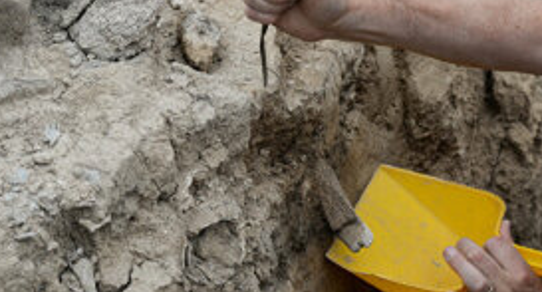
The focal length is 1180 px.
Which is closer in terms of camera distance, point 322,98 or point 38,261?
point 38,261

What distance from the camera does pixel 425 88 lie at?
2665 mm

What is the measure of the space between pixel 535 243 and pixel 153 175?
135 centimetres

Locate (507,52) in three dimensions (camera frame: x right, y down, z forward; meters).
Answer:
(0.47, -0.19, 2.34)

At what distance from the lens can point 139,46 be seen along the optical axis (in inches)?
87.5

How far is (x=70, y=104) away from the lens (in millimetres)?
2124

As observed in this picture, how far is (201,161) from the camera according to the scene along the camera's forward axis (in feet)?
7.14

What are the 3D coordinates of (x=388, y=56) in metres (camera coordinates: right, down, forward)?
(0.26, -0.20, 2.61)

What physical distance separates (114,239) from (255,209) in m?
0.31

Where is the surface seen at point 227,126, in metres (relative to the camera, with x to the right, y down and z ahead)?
(-0.08, -0.04, 2.18)

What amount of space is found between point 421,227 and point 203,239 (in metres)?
0.59

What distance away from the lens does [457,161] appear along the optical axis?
9.25 ft

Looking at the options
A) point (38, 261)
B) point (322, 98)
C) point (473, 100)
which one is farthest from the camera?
point (473, 100)

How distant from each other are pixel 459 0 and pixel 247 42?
1.41 feet

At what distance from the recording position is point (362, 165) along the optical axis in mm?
2601

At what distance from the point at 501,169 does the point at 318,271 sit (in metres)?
0.73

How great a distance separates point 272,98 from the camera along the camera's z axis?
2258mm

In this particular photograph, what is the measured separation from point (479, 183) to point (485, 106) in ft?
0.63

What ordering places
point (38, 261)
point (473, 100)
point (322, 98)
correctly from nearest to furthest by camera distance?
1. point (38, 261)
2. point (322, 98)
3. point (473, 100)

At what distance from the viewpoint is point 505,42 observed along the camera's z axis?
233 centimetres

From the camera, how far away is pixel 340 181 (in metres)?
2.52

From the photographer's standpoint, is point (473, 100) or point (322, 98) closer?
point (322, 98)
